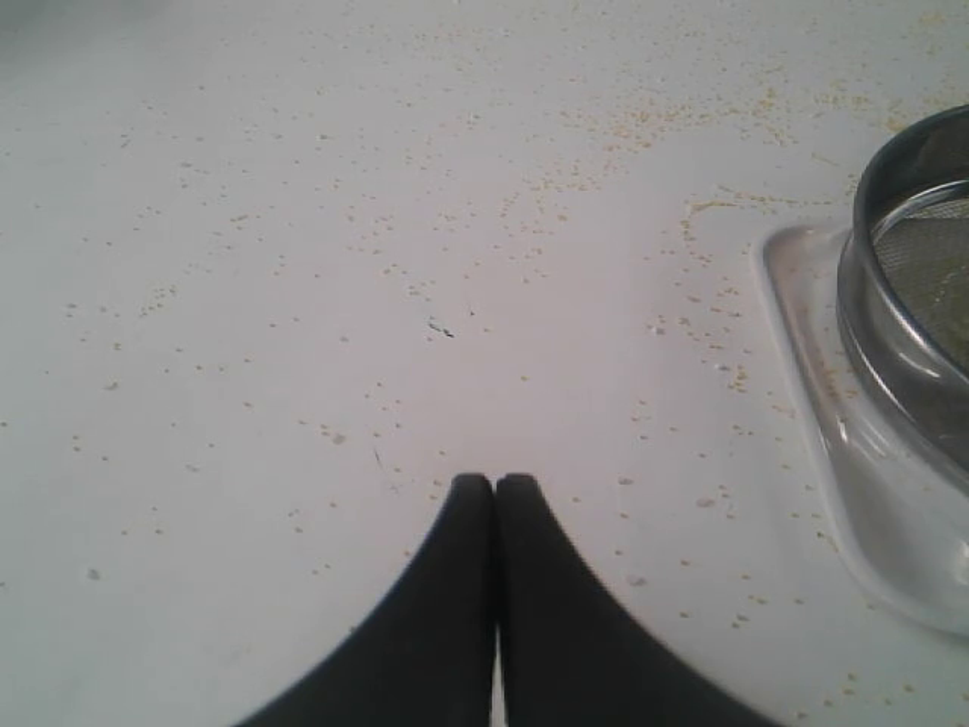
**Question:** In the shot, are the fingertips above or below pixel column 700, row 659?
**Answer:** In the shot, the fingertips are above pixel column 700, row 659.

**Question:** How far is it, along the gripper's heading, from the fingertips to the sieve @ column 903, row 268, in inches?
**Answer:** Roughly 8.5 in.

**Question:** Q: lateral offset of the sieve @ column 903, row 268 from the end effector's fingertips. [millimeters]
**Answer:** Around 182 mm right.

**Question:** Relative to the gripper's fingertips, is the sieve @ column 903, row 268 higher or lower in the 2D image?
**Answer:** The sieve @ column 903, row 268 is higher in the 2D image.

